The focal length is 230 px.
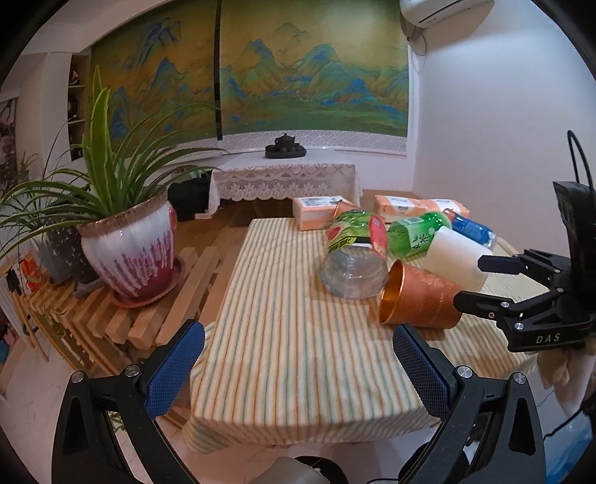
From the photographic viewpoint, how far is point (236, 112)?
145.9 centimetres

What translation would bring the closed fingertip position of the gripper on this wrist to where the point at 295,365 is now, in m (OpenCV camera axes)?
(-0.003, 0.073, 0.071)

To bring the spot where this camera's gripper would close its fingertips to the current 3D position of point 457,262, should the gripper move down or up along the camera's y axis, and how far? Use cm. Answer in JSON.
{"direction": "up", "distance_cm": 2.3}

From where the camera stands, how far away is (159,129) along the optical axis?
143.6 cm

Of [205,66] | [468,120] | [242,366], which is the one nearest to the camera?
[242,366]

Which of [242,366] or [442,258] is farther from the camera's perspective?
[442,258]

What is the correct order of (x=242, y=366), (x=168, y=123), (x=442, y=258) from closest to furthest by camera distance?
1. (x=242, y=366)
2. (x=442, y=258)
3. (x=168, y=123)

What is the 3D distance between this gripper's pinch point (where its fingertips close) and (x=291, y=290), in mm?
168

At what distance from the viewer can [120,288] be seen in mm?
255

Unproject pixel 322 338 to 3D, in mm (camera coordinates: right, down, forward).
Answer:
(25, 90, 230)

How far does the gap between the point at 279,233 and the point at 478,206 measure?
1208 millimetres

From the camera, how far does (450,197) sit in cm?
126.0

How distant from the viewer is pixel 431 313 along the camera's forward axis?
7.92 inches

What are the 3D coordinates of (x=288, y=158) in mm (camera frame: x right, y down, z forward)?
(-61, -530, 1193)

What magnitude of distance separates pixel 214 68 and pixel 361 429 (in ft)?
6.631

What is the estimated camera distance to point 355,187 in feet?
3.469

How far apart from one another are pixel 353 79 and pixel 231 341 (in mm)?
1853

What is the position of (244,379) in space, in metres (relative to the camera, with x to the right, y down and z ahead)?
(-0.052, 0.117, 0.186)

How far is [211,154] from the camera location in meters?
1.609

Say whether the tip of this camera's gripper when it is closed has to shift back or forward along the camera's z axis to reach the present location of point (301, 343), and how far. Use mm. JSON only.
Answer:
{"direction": "forward", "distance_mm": 94}

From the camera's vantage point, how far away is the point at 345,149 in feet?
5.354

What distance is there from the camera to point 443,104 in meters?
1.092

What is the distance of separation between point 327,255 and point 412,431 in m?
0.244

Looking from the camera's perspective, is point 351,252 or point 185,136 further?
point 185,136

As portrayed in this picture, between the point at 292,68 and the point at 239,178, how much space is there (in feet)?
3.442

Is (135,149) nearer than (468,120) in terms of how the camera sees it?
No

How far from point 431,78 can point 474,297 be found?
1846mm
